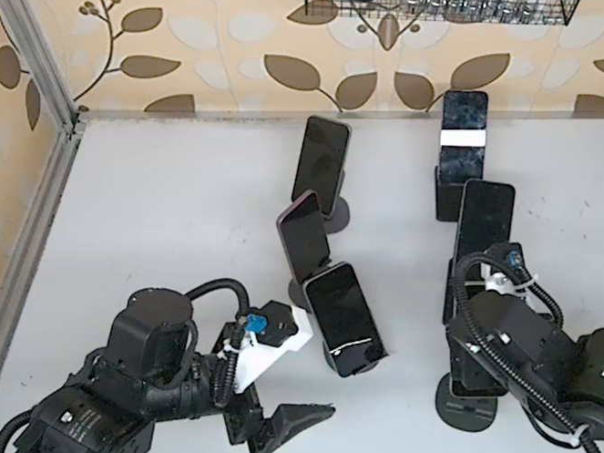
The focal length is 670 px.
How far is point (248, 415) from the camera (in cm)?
60.9
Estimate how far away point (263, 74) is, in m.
1.202
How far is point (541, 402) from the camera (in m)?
0.532
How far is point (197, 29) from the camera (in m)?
1.121
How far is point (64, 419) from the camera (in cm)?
52.7
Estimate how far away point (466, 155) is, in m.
1.045
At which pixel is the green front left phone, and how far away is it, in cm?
(346, 323), 87.2 cm
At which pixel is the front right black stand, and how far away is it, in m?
(461, 412), 0.841 m
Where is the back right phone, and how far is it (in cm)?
(465, 115), 103.3 cm
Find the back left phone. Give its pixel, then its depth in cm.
(323, 149), 101.4 cm
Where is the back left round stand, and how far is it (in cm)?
(337, 220), 107.5 cm
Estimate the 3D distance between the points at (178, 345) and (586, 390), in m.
0.336
